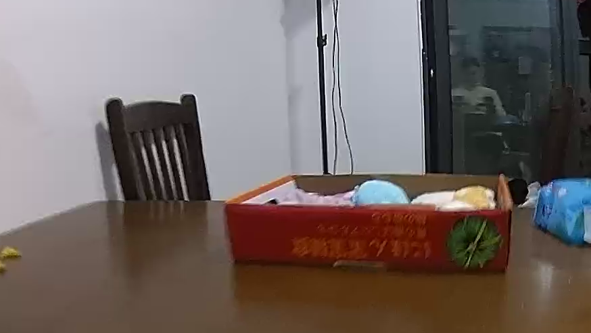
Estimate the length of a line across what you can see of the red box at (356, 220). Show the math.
Actual size: about 31.6 cm
Edge pixels: (225, 217), (510, 224)
Apparent size = sqrt((510 - 225)^2 + (224 - 217)^2) = 285 px
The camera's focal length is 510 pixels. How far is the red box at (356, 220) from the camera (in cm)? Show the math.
Distance from the camera = focal length * actual size / apparent size = 510 * 31.6 / 285 = 56.5 cm
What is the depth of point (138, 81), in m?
1.19
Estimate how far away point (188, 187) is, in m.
1.38
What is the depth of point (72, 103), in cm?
97.4
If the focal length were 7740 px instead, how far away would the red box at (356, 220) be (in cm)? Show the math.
Distance from the camera = focal length * actual size / apparent size = 7740 * 31.6 / 285 = 858.2 cm
